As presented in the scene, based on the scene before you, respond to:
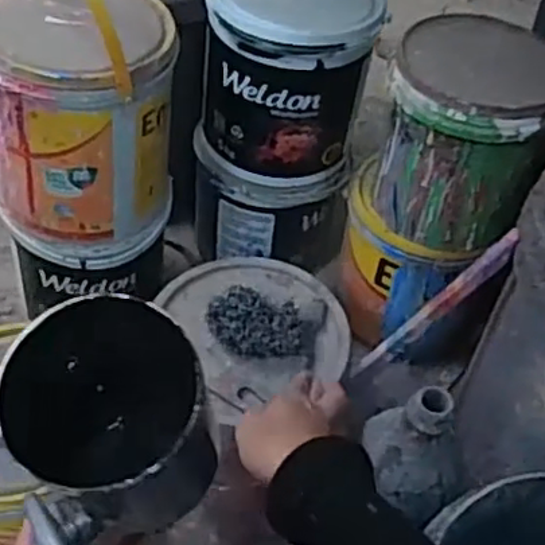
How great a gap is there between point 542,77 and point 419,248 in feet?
0.668

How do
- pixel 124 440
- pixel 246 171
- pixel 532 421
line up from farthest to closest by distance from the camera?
pixel 246 171 > pixel 532 421 > pixel 124 440

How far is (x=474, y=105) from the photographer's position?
2.208ft

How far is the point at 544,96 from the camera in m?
0.687

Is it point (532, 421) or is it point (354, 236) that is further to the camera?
point (354, 236)

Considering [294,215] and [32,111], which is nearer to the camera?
[32,111]

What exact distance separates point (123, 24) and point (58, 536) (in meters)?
0.493

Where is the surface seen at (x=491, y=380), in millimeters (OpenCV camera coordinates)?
(203, 100, 717)

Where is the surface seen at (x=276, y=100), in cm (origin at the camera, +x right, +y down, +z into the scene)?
(0.4, -17.0, 76.4)

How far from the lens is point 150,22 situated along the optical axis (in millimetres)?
704

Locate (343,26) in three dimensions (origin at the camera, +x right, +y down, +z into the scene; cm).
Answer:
(6.9, -23.8, 74.9)

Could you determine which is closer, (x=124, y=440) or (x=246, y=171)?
(x=124, y=440)

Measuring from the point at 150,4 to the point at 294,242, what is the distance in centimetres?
34.5

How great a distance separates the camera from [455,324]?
912mm

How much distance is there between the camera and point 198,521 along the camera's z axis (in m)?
0.805

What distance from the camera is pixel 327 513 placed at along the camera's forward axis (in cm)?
45.0

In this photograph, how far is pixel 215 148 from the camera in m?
0.870

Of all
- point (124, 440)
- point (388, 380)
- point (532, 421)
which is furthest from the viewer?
point (388, 380)

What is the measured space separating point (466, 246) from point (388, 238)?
8.0 centimetres

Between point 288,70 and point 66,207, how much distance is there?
0.251 metres

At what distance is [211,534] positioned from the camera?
79.5 cm

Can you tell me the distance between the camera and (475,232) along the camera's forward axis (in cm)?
77.2

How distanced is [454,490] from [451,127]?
31.1 centimetres
